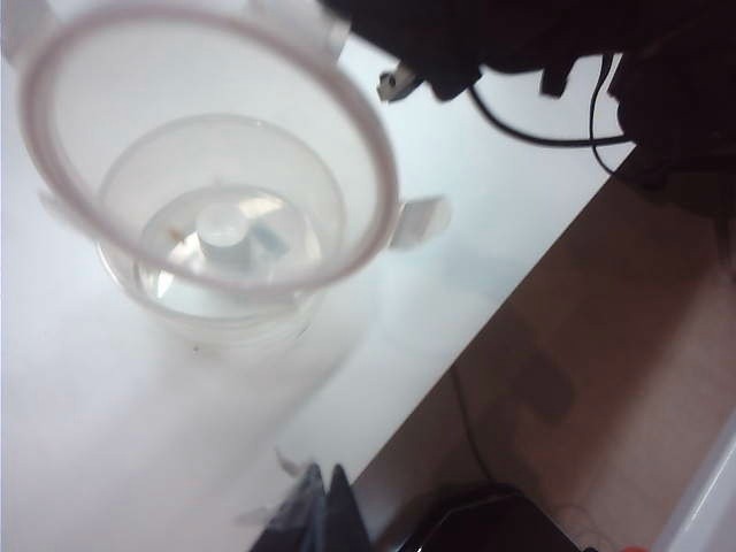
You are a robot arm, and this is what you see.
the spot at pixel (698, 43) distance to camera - 25.5 centimeters
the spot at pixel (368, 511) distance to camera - 105.0 centimeters
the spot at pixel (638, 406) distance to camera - 126.2 centimeters
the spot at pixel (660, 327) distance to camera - 136.3 centimeters
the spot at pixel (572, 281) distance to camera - 136.6 centimeters
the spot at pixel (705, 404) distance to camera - 129.9 centimeters
